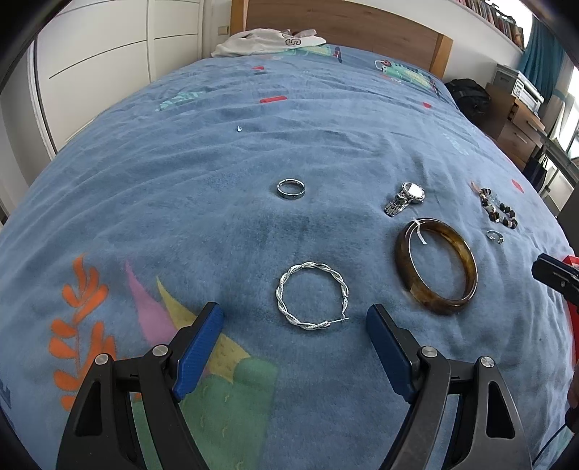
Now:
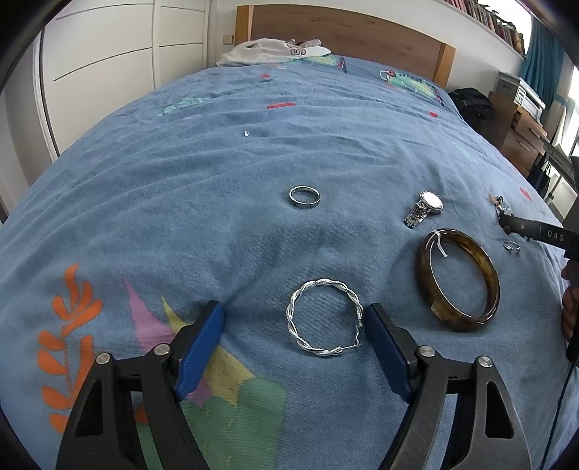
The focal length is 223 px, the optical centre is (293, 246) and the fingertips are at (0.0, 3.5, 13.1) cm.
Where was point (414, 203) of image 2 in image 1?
[395, 194]
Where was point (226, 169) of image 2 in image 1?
[221, 165]
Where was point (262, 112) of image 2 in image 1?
[254, 107]
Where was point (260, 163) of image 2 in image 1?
[251, 158]
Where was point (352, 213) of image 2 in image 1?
[334, 203]
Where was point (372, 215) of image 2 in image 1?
[353, 205]
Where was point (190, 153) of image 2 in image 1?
[187, 149]
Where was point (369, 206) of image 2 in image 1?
[351, 197]
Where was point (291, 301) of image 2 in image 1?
[280, 282]
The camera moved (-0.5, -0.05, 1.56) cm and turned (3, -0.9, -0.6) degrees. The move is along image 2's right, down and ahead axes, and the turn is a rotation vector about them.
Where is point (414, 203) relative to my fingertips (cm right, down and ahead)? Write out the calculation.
Match in image 1: (395, 194)
Lens distortion: too large to triangulate
Depth by eye: about 15.6 cm
Right of the camera: about 9.6 cm
Down from the camera: about -3.4 cm
Offset = (right, down, depth) - fingertips = (9.6, -3.4, 15.6) - (0.0, 3.5, 13.1) = (9.6, -6.9, 2.5) cm
Between the fingers? no
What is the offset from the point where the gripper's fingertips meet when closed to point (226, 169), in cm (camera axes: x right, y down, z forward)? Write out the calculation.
Match in image 1: (221, 165)
Lens distortion: small
Without the rotation = (221, 165) rotated by (-3, 0.9, 0.6) degrees = (227, 178)
Shift in y = 178 - 169 = 9 px, too small to triangulate
Depth by eye: about 15.6 cm
Right of the camera: about -5.1 cm
Down from the camera: about -5.8 cm
Offset = (right, down, depth) - fingertips = (-5.1, -5.8, 15.6) - (0.0, 3.5, 13.1) = (-5.1, -9.3, 2.5) cm
Between the fingers? no
